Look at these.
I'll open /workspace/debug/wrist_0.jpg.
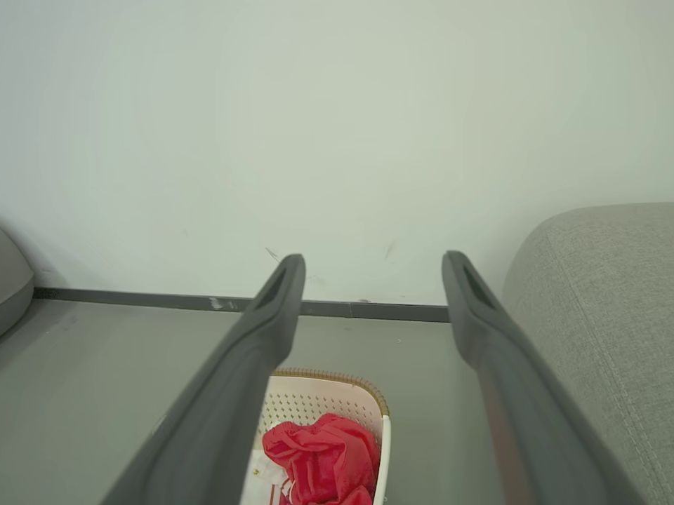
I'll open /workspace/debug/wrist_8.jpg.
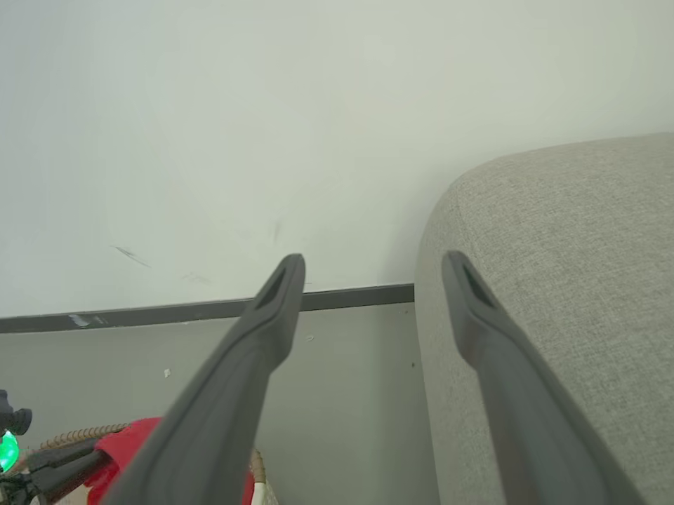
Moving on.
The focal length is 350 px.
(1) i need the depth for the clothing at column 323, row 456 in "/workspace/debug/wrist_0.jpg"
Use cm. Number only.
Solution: 43.6
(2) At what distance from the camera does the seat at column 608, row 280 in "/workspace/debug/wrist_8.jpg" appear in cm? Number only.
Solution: 17.0
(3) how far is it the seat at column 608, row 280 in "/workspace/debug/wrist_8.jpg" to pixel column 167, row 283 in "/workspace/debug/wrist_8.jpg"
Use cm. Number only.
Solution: 63.7
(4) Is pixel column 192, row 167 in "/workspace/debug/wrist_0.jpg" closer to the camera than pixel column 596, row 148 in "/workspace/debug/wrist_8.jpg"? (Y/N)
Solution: N
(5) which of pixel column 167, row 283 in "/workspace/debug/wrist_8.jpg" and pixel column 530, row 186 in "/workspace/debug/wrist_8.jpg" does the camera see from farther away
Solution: pixel column 167, row 283 in "/workspace/debug/wrist_8.jpg"
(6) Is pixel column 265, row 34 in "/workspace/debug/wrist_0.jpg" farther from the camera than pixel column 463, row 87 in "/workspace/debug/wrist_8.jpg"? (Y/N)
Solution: Y
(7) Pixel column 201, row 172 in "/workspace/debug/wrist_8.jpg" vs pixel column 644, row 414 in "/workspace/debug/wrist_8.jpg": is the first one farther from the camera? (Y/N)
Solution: Y
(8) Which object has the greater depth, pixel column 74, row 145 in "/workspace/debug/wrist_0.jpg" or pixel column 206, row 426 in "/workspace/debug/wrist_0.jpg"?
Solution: pixel column 74, row 145 in "/workspace/debug/wrist_0.jpg"
